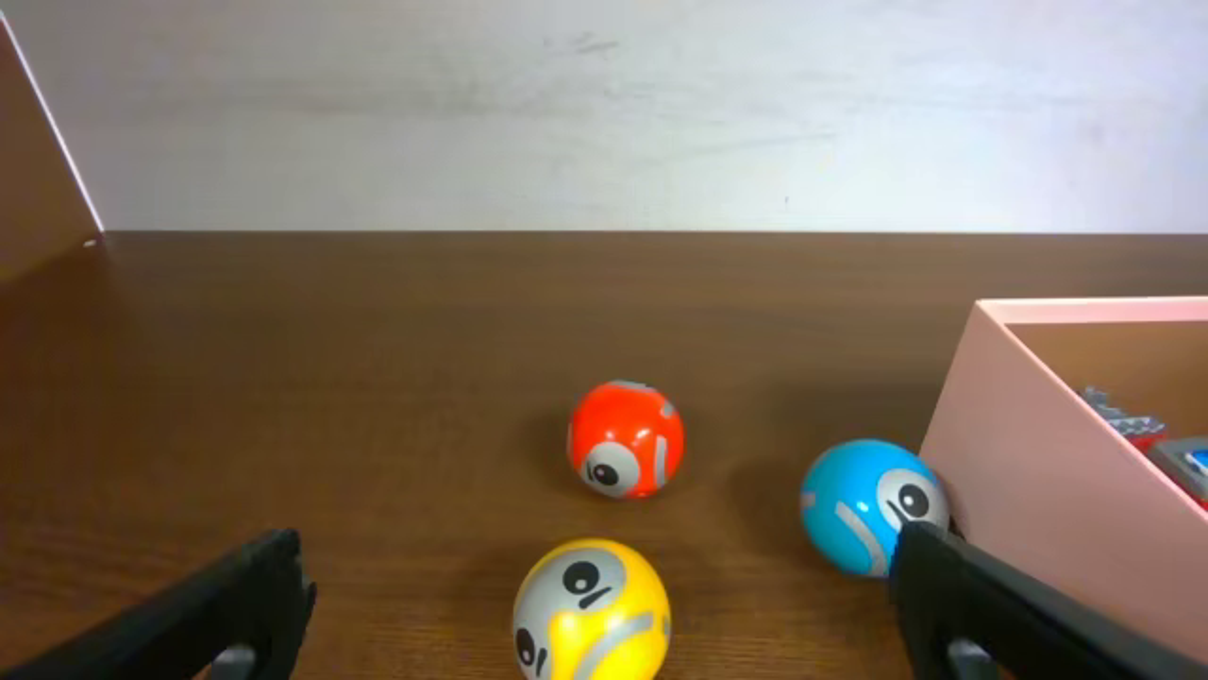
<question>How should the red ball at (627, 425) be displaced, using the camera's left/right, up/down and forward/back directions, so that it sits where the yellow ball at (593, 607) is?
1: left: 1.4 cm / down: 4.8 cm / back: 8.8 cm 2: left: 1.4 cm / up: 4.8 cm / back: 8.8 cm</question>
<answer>1</answer>
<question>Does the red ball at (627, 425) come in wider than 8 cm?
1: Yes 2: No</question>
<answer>2</answer>
